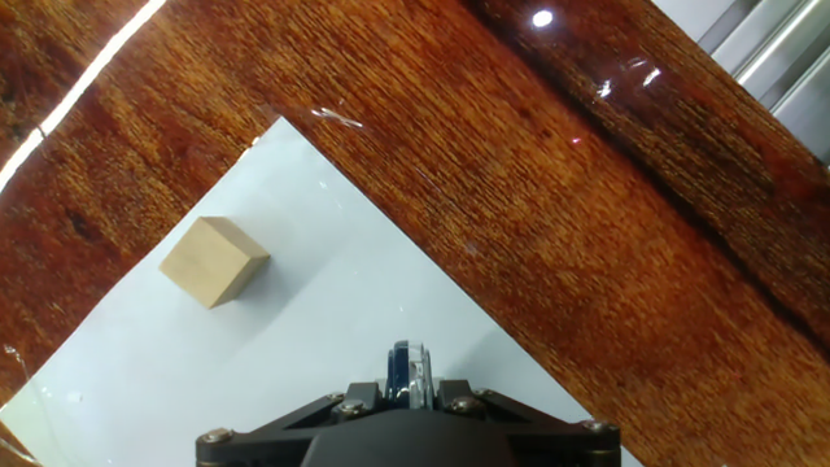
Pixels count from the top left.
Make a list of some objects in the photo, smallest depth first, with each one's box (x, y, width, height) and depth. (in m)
- wooden cube: [160, 217, 110, 92]; 0.260 m
- white paper sheet: [0, 121, 589, 346]; 0.294 m

